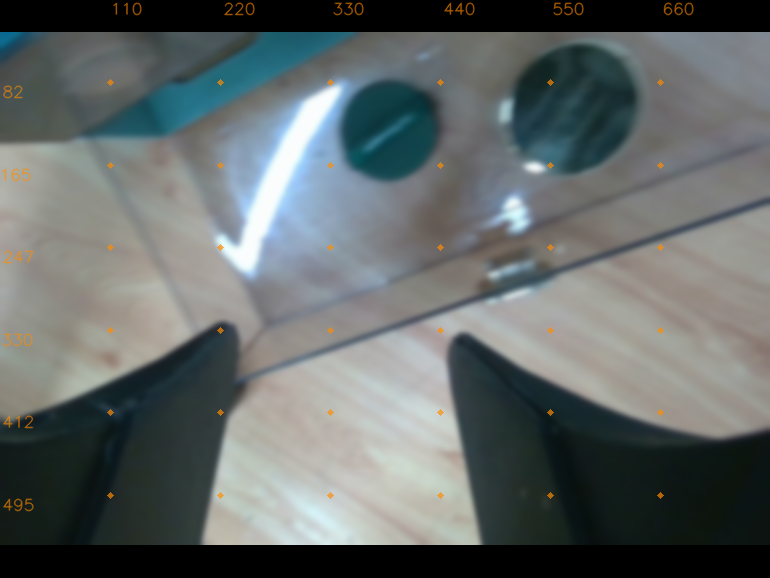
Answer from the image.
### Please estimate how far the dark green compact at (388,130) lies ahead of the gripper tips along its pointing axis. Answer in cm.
About 13.6 cm.

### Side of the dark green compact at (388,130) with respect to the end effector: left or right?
Confirmed: right.

